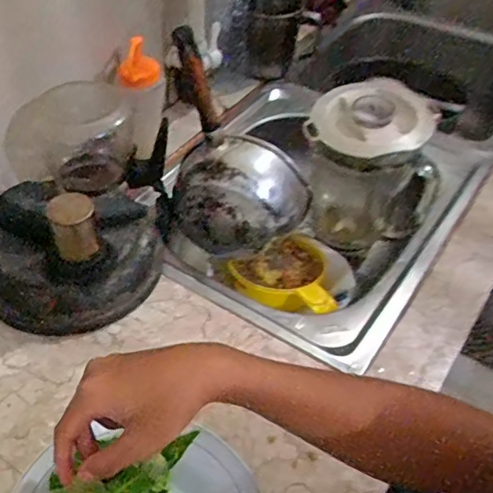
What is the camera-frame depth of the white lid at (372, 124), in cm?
68.8
